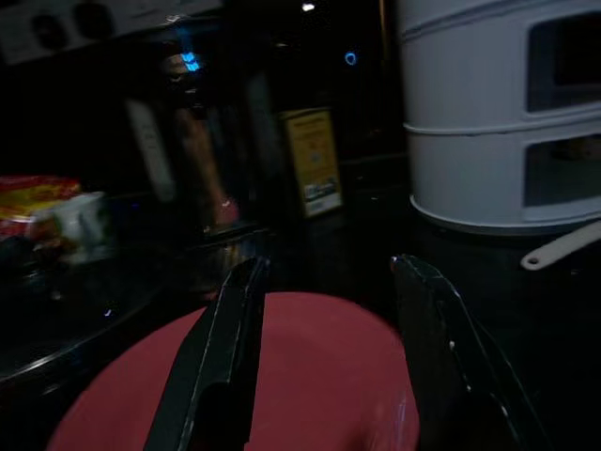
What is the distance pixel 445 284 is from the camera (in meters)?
0.09

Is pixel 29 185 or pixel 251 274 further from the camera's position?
pixel 29 185

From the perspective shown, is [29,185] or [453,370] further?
[29,185]

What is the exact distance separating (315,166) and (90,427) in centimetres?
37.1

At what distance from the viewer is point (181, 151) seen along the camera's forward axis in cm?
40.3

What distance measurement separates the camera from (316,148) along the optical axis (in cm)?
50.1

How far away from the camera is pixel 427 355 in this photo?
81 millimetres

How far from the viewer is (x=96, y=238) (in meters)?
0.52

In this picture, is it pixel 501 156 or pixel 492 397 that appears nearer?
pixel 492 397

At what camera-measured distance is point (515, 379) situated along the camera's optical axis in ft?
0.22

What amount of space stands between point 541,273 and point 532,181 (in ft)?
0.36

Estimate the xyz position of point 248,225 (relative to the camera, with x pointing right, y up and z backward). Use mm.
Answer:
(-62, -3, -432)

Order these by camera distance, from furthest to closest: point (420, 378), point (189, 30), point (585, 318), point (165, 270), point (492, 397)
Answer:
1. point (165, 270)
2. point (189, 30)
3. point (585, 318)
4. point (420, 378)
5. point (492, 397)

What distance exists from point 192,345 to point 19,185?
58.4cm

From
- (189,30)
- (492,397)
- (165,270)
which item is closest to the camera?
(492,397)

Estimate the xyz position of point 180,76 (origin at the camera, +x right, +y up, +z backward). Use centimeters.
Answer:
(-11.6, 13.9, -36.1)

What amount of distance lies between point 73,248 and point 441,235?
460mm

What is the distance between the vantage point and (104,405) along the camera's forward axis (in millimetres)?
239

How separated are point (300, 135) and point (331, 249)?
152mm

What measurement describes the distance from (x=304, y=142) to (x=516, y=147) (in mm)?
246

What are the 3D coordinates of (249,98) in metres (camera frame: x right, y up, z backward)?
(-0.056, 0.130, -0.398)

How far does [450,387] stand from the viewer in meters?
0.07

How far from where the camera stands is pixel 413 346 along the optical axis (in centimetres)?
9.0
